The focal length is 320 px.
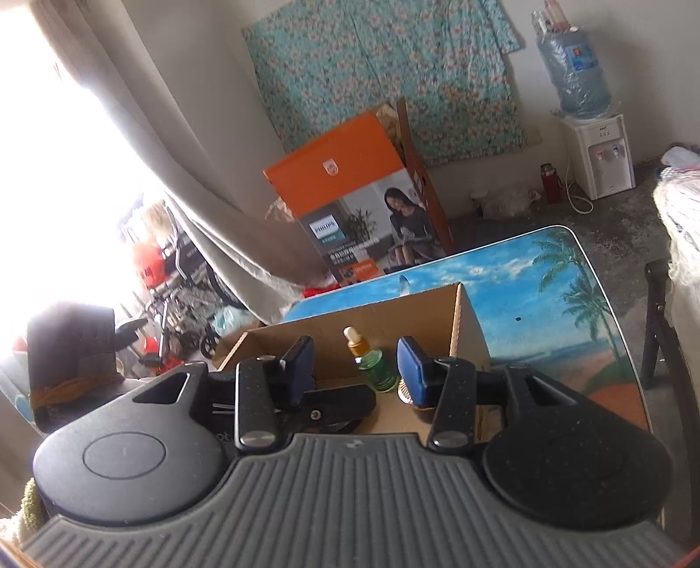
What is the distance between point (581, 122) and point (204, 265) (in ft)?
7.135

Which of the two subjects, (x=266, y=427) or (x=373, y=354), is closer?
(x=266, y=427)

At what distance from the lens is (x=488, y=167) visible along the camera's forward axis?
5.070 feet

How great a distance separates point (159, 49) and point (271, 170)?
98.2 centimetres

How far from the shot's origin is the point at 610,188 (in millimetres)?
1148

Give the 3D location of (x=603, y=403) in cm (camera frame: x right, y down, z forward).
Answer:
(23.4, 12.9, 22.1)

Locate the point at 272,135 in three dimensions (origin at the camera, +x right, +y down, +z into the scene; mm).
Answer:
(-475, -767, 1757)

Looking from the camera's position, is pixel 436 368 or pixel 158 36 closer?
pixel 436 368

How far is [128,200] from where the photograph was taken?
2.053m

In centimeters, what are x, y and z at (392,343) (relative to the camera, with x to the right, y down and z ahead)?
(4.5, 9.0, 37.9)

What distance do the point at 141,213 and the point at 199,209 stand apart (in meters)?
1.342

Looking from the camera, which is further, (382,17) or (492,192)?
(492,192)

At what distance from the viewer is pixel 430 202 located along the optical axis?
47.95 inches

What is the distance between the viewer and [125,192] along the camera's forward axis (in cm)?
202.1

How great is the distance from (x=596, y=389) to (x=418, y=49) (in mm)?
1597

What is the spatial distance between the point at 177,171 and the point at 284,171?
60.1 centimetres

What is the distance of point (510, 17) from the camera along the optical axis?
106.2cm

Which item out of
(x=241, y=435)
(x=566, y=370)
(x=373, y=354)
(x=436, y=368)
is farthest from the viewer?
(x=373, y=354)

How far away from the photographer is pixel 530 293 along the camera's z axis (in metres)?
0.398

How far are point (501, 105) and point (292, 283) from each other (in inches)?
53.26

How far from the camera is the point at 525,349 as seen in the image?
33.2 centimetres

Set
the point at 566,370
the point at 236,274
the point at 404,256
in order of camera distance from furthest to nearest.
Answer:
the point at 236,274 → the point at 404,256 → the point at 566,370

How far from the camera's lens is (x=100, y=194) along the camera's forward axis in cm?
190.6
